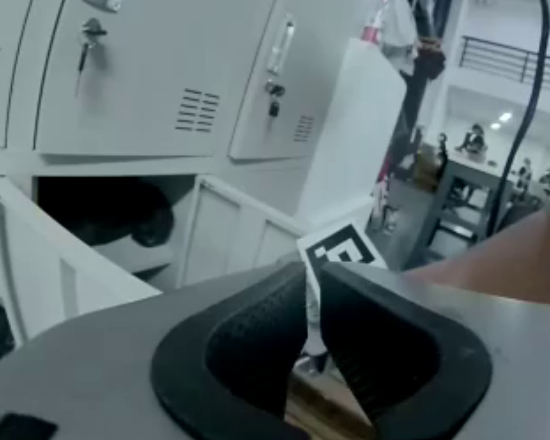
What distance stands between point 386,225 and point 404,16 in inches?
60.03

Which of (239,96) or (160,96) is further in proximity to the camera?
(239,96)

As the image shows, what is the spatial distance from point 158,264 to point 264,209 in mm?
292

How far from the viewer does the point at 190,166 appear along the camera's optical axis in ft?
1.372

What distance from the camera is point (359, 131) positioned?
0.746 meters

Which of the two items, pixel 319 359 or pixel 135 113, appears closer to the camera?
pixel 319 359

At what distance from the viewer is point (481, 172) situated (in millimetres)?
1164

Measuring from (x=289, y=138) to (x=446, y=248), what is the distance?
160.4 cm

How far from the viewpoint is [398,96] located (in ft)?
2.790

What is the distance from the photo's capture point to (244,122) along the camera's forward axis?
438mm

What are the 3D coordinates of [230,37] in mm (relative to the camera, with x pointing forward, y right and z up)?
(331, -73, 262)

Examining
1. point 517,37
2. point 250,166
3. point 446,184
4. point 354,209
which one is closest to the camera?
point 250,166

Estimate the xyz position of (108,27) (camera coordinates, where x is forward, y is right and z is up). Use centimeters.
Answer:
(21.6, -18.8, 19.0)

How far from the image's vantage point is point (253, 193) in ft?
1.887

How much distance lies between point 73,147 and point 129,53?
126mm

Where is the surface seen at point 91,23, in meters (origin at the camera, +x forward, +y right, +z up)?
(0.201, -0.201, 0.185)

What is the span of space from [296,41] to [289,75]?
0.222 feet

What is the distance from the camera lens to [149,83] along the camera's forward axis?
290mm

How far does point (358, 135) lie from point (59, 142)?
72.5cm

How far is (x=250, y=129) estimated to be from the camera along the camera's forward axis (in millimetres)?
457

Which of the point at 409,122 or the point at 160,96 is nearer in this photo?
the point at 160,96

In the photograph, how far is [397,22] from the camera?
0.972 m

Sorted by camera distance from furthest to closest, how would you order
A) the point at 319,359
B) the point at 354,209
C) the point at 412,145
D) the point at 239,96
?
the point at 412,145 > the point at 354,209 > the point at 239,96 > the point at 319,359
